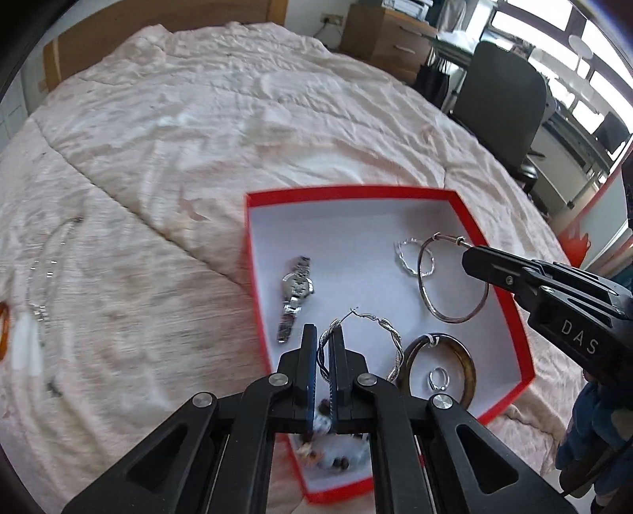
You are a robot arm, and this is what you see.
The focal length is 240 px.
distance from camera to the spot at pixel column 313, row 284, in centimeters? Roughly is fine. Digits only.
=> 18
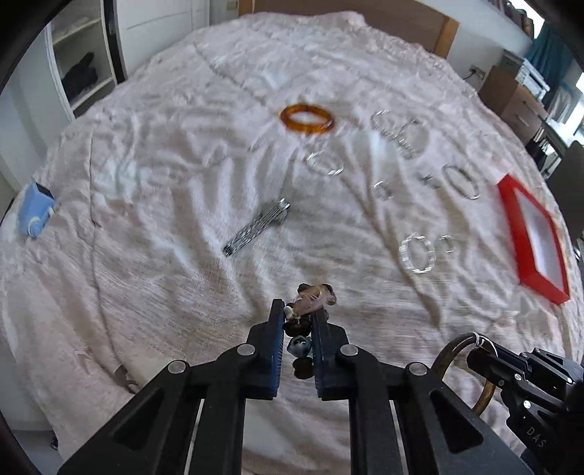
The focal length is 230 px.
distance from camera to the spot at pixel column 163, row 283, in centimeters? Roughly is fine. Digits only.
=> 16
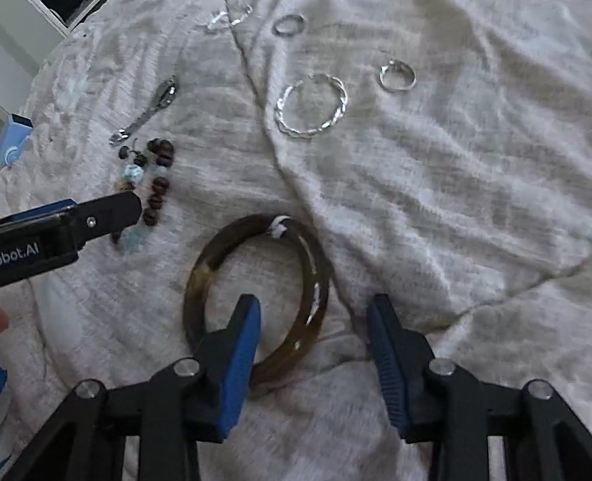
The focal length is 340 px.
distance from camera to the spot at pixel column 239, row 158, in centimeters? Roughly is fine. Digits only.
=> 17
